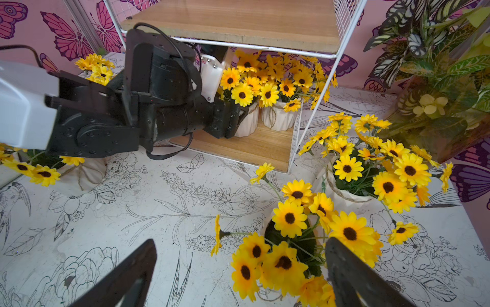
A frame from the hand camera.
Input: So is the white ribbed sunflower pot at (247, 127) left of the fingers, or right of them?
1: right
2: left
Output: 1: right
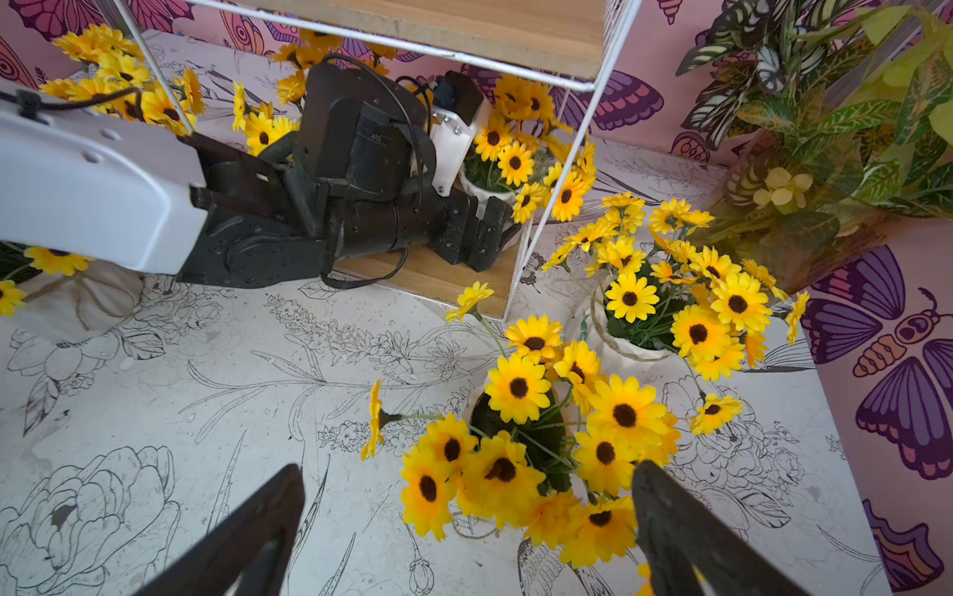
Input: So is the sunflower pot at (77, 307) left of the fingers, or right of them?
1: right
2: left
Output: 2: left
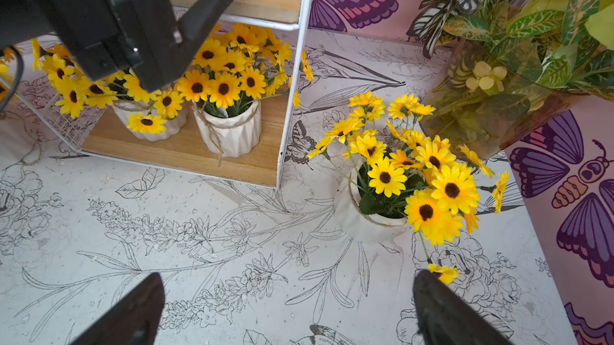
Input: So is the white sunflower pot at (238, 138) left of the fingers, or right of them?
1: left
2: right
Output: 1: left
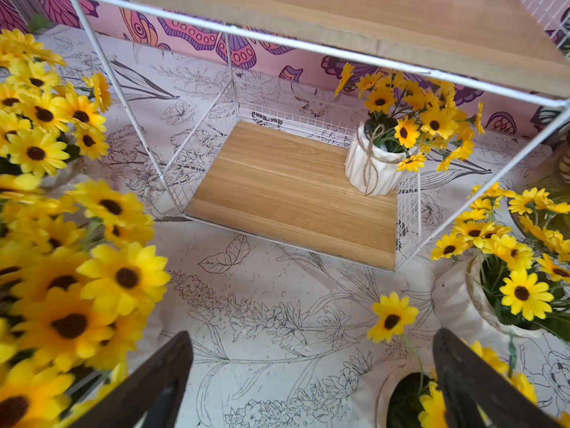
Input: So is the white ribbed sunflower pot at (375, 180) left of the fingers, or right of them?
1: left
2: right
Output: 2: right
